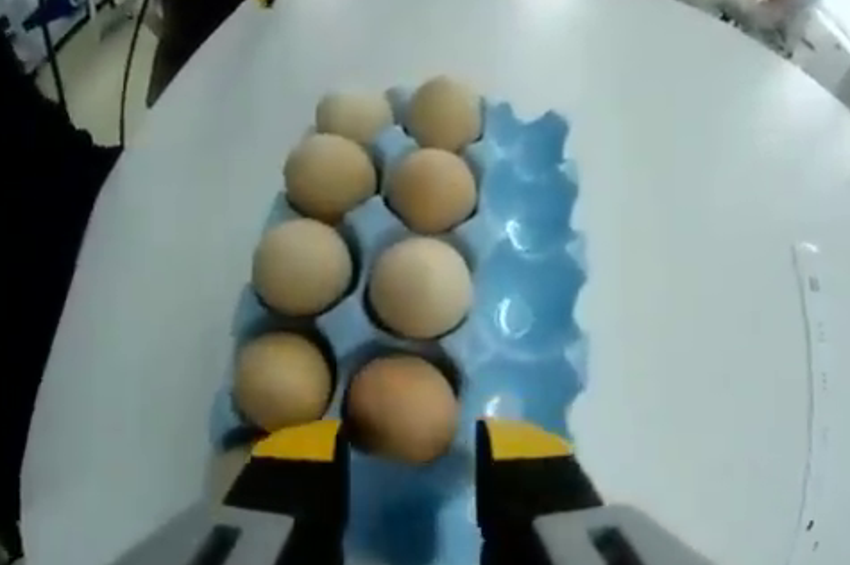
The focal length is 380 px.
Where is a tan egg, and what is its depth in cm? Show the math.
Pixel: (430, 185)
Endpoints: (404, 158), (460, 221)
Size in pixels = sqrt((460 - 404)^2 + (221 - 158)^2) = 84 px
Real size: about 3.7 cm
Distance from the camera = focal length * real size / size in pixels = 380 * 3.7 / 84 = 16.7 cm
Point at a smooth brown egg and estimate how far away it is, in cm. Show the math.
Pixel: (330, 172)
Endpoints: (291, 203), (361, 148)
Size in pixels = sqrt((361 - 291)^2 + (203 - 148)^2) = 89 px
Real size: about 3.9 cm
Distance from the camera = focal length * real size / size in pixels = 380 * 3.9 / 89 = 16.7 cm
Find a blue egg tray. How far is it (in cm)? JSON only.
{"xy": [512, 360], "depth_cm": 14.1}
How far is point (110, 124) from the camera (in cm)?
132.9
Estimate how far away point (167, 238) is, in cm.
20.2
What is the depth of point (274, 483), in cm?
7.2
